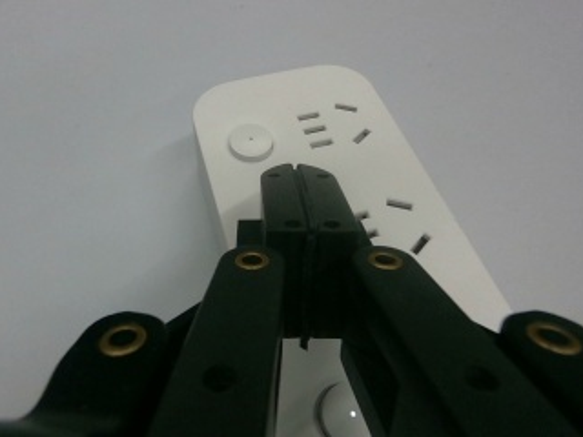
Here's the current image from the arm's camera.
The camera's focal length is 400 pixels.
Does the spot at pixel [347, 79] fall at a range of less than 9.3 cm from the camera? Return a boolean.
false
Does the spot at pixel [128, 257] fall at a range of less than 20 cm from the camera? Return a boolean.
true
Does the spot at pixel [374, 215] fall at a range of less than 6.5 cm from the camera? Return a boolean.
false
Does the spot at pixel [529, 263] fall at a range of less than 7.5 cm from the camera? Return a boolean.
false
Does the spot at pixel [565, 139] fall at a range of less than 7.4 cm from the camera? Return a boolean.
false
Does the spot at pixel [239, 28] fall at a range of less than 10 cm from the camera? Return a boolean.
false
